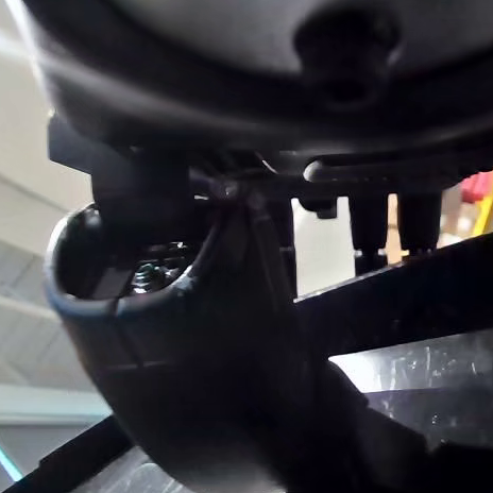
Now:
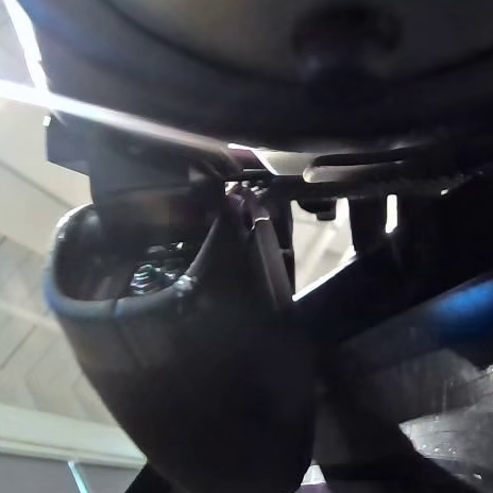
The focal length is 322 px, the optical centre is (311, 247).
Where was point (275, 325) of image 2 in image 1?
on the gripper
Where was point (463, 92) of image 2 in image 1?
on the gripper
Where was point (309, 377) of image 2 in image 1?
on the gripper
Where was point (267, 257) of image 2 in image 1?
on the gripper
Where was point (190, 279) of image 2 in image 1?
on the gripper
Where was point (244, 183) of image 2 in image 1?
on the gripper
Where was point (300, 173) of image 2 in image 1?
on the gripper
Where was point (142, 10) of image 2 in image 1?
on the gripper
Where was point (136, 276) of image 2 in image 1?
on the gripper
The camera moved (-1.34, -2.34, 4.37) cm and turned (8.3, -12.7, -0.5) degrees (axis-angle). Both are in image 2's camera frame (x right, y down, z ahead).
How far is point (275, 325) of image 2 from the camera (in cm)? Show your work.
In image 1: it moves with the camera, so can't triangulate
Depth by eye ≈ 6.3 cm
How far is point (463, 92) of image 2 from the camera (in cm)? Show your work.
In image 1: it moves with the camera, so can't triangulate
Depth by eye ≈ 5.5 cm
